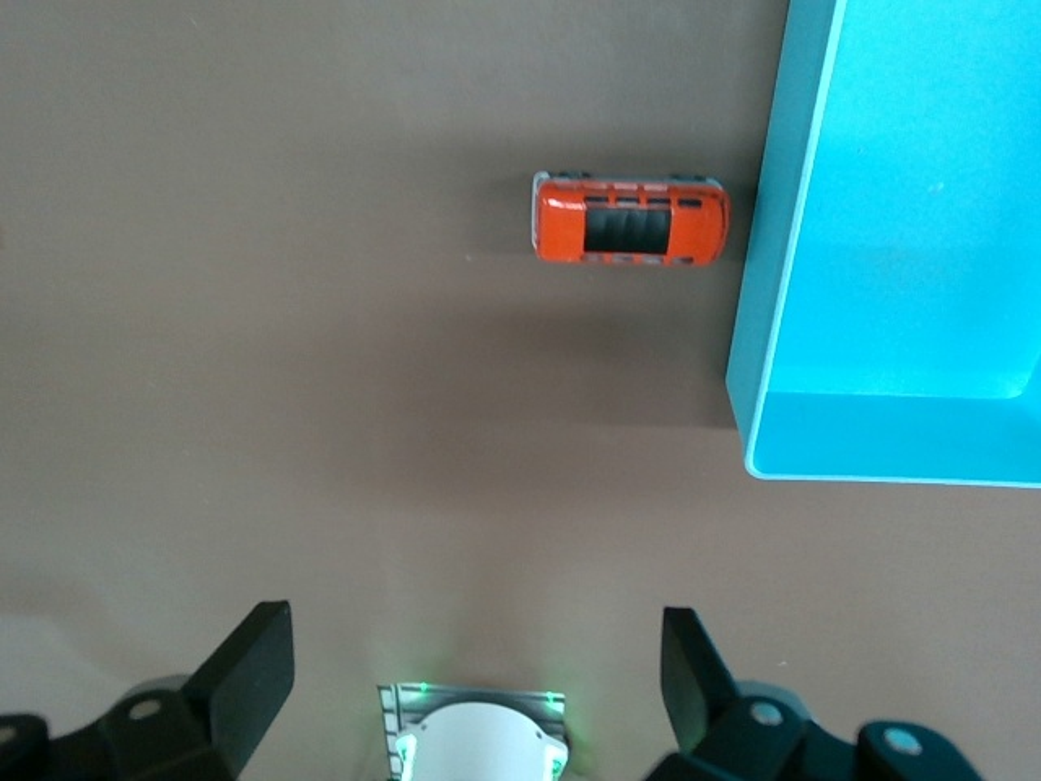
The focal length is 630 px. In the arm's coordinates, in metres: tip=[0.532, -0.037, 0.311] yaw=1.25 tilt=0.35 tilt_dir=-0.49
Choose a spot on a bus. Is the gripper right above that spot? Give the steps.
Bus: at (631, 217)
Spot straight below the gripper: (530, 279)
Gap right in the image ≈ 0.062 m
Gap up in the image ≈ 0.054 m
Image right, in the arm's axes = (cos(yaw), sin(yaw)) = (cos(1.25), sin(1.25)) = (0.315, 0.949)
Image up, in the arm's axes = (-sin(yaw), cos(yaw)) = (-0.949, 0.315)
Move = gap right × image right + gap up × image up = 0.062 × (0.315, 0.949) + 0.054 × (-0.949, 0.315) = (-0.032, 0.076) m
Target = tip + move = (0.532, -0.037) + (-0.032, 0.076) = (0.500, 0.039) m
Distance to move = √((-0.032)² + 0.076²) = 0.082 m
Lined up (within 0.02 m)? 0.082 ≥ 0.02, so no
